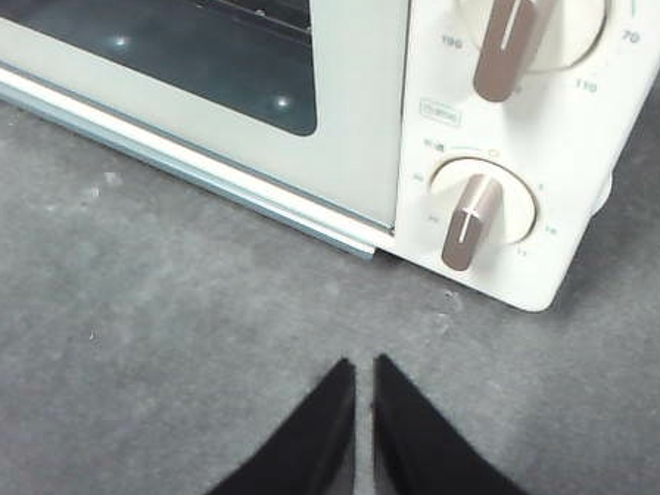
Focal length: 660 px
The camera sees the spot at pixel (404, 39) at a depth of 18.6 centimetres.
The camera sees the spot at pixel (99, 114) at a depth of 30.7 centimetres.
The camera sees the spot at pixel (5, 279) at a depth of 29.6 centimetres.
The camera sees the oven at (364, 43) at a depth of 19.5 centimetres.
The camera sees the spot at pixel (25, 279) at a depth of 29.6 centimetres.
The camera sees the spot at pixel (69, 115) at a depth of 32.4 centimetres.
